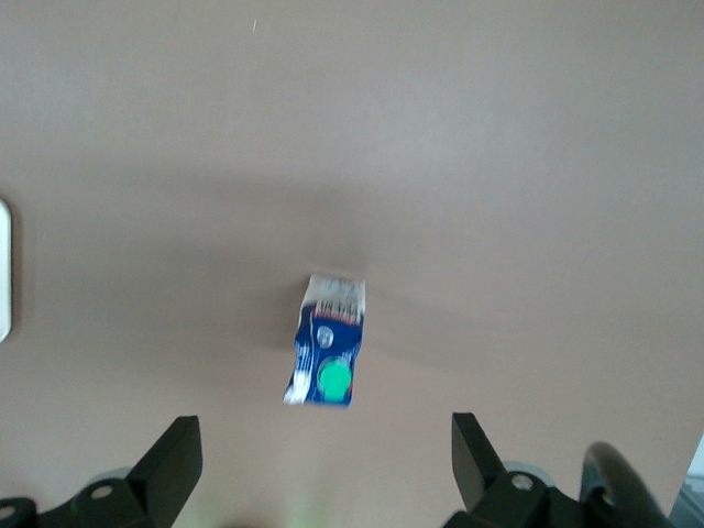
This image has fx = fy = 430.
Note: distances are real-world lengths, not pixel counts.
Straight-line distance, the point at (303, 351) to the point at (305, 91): 32.5 cm.
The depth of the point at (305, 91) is 53.3 cm.
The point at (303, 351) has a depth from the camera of 41.2 cm.
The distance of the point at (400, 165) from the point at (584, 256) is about 28.3 cm.
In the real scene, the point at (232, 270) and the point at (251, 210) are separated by 8.8 cm, point to point.
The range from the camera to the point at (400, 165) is 55.4 cm.
